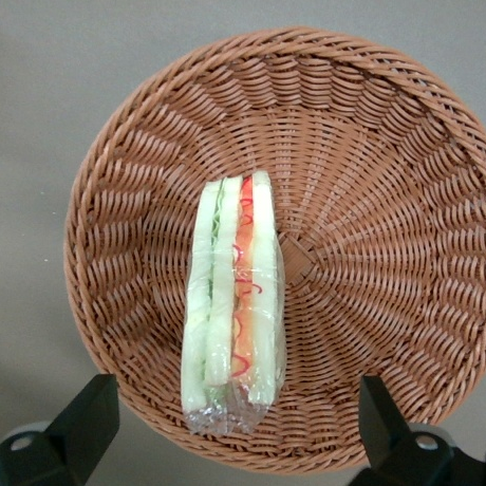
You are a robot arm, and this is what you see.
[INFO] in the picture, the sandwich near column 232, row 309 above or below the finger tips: above
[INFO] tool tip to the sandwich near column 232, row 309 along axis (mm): 58
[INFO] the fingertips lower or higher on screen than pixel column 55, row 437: higher
